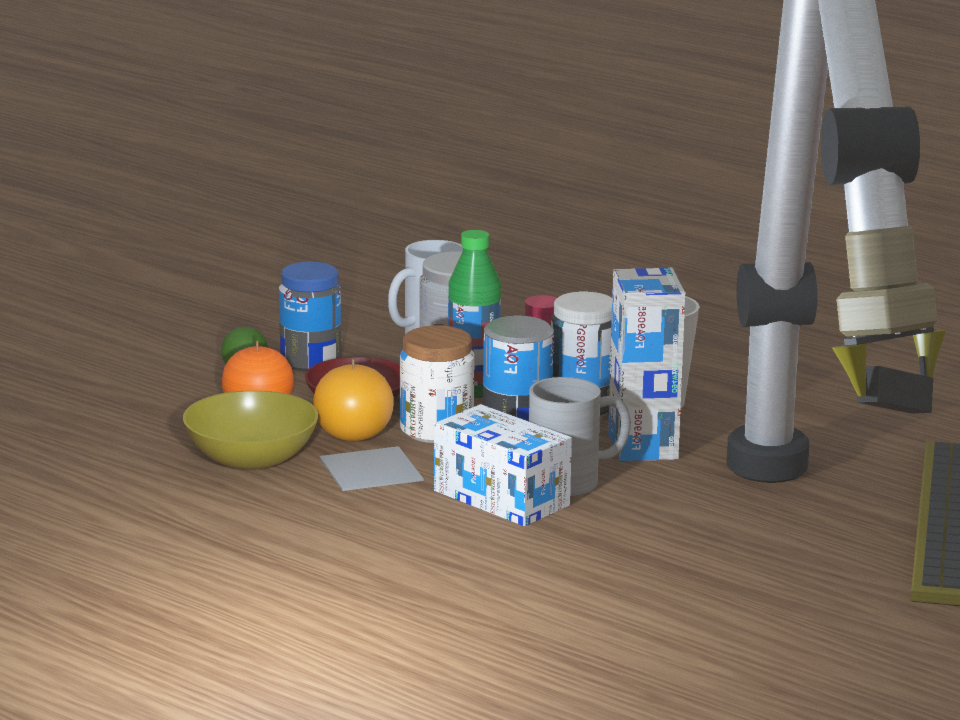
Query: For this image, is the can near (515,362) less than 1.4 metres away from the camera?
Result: no
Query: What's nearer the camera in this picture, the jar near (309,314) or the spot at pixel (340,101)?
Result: jar near (309,314)
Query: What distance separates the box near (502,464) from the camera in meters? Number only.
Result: 2.72
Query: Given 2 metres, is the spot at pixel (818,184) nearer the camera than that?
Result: no
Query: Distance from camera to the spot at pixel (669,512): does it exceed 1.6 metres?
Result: yes
